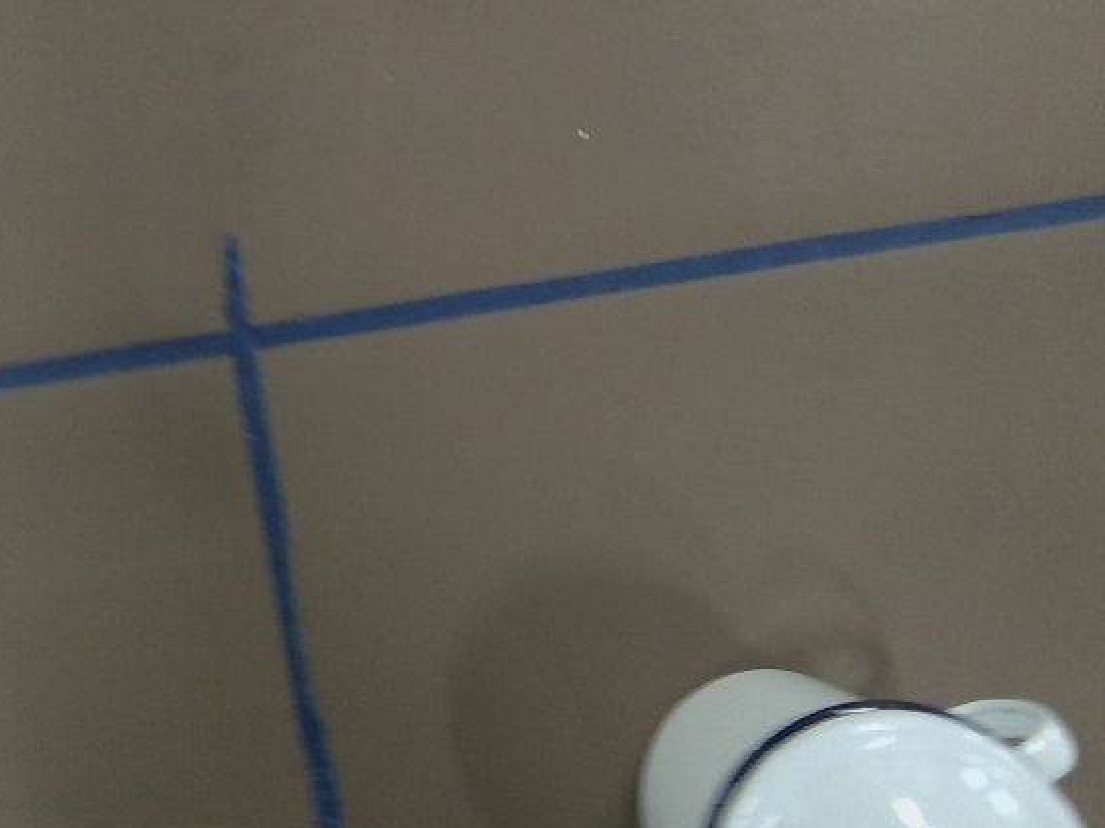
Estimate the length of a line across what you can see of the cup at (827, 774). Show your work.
True size ≈ 13.1 cm
Edge pixels: (640, 774), (1064, 774)
Size in the image = 1064 - 640 = 424 px
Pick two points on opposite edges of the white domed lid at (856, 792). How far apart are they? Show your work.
True size ≈ 8.9 cm
Edge pixels: (729, 792), (1058, 792)
Size in the image = 1058 - 729 = 329 px
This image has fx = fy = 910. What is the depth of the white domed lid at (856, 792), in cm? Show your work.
Depth = focal length × true size / size in the image = 910 × 8.9 / 329 = 24.6 cm
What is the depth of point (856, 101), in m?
0.369
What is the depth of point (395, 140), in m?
0.363
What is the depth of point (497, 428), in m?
0.352
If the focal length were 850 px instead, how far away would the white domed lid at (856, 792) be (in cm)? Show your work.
Depth = focal length × true size / size in the image = 850 × 8.9 / 329 = 23.0 cm
